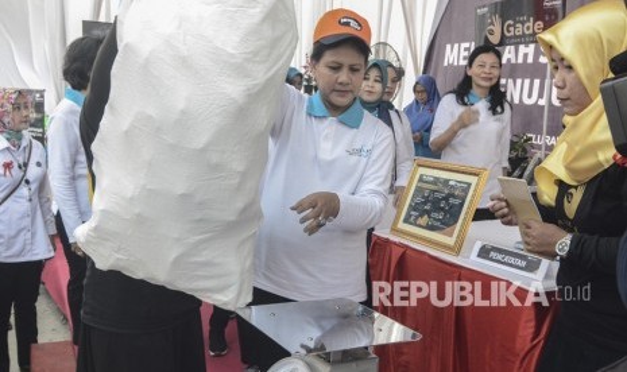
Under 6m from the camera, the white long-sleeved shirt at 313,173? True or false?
true

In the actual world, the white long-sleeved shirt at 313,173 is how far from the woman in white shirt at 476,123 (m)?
roughly 1.80m

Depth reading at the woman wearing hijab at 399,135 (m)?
roughly 4.18m

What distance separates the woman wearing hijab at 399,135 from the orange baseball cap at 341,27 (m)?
roughly 1.58m

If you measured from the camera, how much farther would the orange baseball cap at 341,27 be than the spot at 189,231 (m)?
roughly 0.62m

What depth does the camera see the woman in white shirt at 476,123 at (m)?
roughly 4.27m

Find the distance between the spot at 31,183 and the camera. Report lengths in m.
roughly 3.65m

